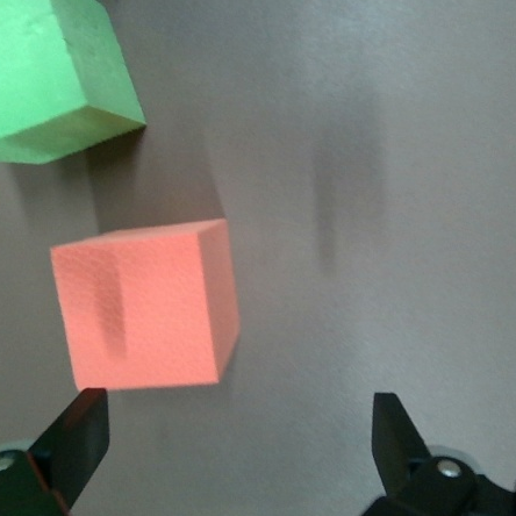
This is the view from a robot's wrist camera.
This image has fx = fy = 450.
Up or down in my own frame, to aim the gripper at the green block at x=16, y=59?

Up.

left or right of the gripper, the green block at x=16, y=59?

Left.

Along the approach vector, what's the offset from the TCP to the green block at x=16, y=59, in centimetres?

Approximately 1.3cm.

